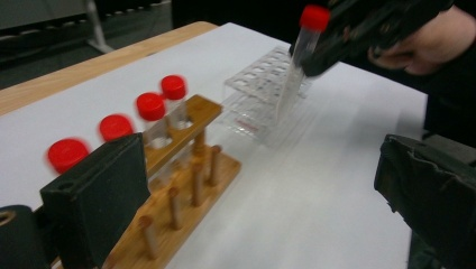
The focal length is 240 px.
Which vertical edge of the picture, left or right, is nearest to the wooden tube rack at column 140, row 251? Return JSON.
=> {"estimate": "left"}
Is the wooden tube rack at column 140, row 251 closer to the image's left edge than to its right edge? Return JSON.
=> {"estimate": "yes"}
